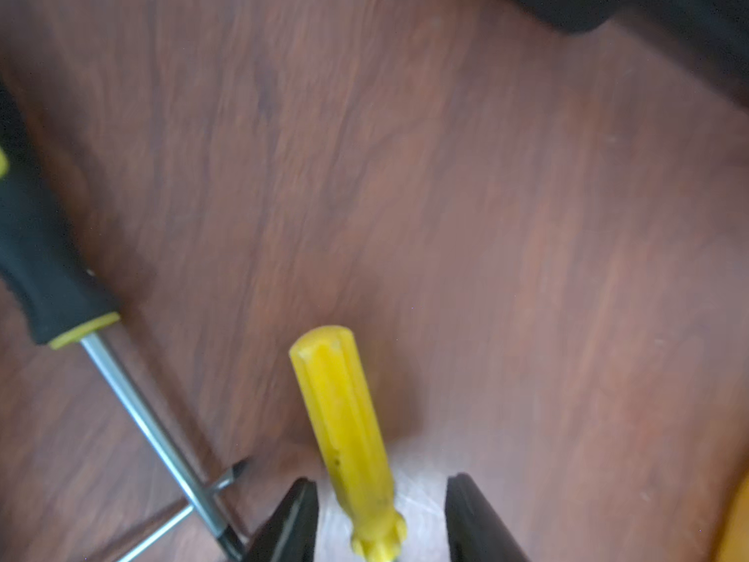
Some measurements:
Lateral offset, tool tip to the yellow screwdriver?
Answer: Left 0.010 m
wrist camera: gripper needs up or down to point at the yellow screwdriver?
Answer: Up
